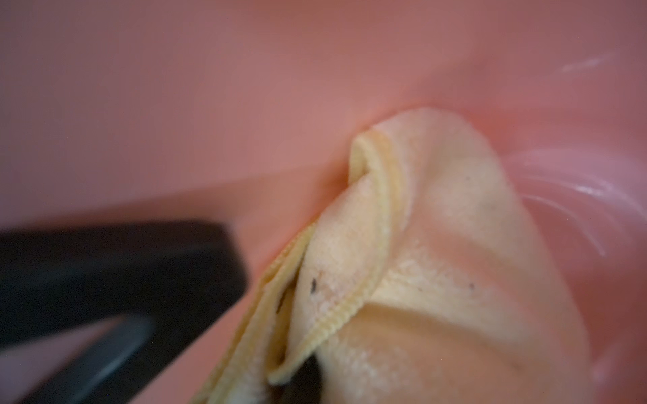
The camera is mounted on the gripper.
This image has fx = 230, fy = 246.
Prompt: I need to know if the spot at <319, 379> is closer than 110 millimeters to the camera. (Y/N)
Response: Y

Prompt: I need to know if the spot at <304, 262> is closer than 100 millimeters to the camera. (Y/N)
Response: Y

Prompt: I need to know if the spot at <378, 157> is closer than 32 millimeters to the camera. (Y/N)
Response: N

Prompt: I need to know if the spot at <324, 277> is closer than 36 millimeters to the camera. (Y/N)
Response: N

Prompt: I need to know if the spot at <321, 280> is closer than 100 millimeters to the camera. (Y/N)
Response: Y

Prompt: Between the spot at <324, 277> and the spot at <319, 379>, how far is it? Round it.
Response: 1 inch

